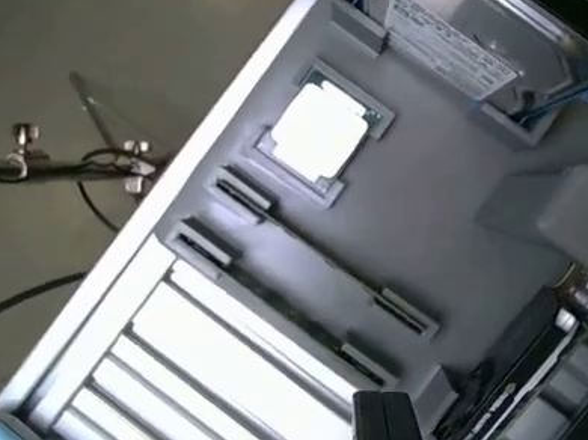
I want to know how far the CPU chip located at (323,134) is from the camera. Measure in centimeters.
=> about 32.0 centimeters
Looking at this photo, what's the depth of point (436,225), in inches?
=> about 13.0 inches
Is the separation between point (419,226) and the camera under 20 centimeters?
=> no
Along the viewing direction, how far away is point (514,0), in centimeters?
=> about 18.0 centimeters
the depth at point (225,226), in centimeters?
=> about 34.3 centimeters
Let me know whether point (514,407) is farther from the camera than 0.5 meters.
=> no
